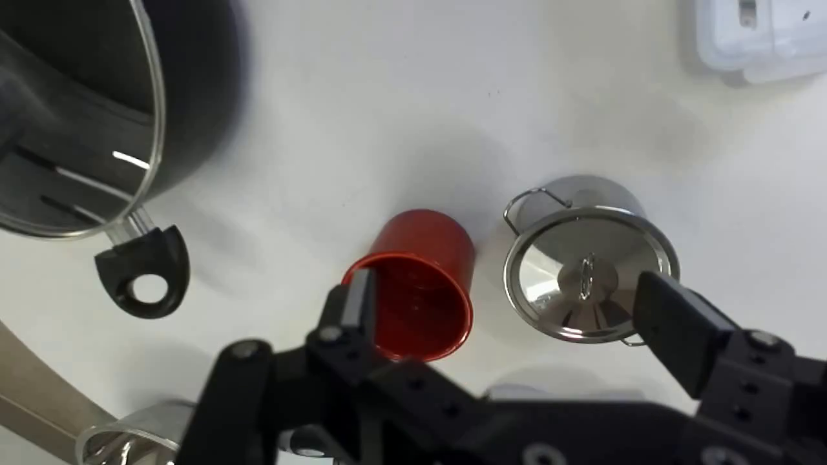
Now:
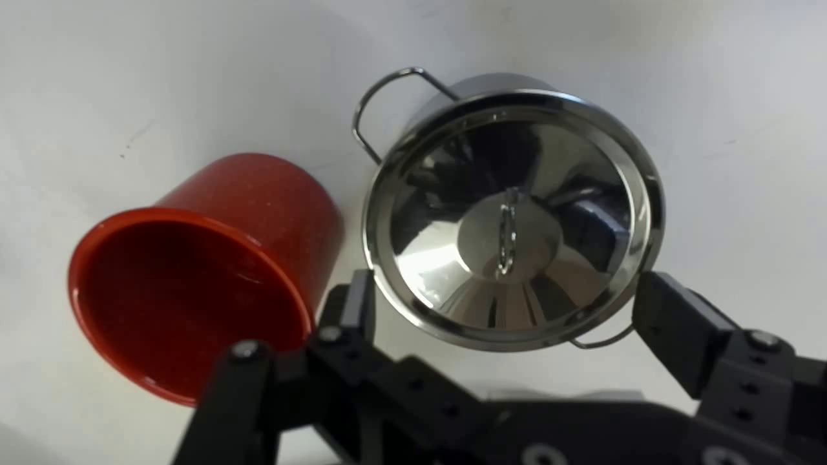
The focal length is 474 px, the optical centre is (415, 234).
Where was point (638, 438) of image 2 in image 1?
on the gripper
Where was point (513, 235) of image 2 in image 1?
[591, 278]
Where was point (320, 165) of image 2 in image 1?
[465, 218]
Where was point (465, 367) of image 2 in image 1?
[550, 352]
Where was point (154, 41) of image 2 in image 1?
[375, 143]
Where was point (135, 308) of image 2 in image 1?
hidden
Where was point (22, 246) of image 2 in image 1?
[267, 253]
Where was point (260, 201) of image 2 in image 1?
[441, 245]
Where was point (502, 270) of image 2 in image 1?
[583, 296]
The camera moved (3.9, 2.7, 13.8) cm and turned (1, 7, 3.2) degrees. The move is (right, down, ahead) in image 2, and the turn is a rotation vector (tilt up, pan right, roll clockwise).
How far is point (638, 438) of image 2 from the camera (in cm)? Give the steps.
In image 1: it moves with the camera, so can't triangulate
Estimated depth ≈ 8.7 cm
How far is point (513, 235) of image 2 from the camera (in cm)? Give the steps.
In image 1: (591, 278)
Lens distortion: small
With the camera's turn undone = (591, 278) rotated by (-1, -7, -3.2) degrees = (530, 277)
Parallax in y = 277 - 235 = 42 px
Pixels from centre = 277 - 234 = 43 px
Depth = (focal length · move down - pixels from centre · move ahead) / parallax = (474 · 2.7 - 43 · 13.8) / 42 = (1279.8 - 593.4) / 42 = 686.4 / 42 = 16.3 cm
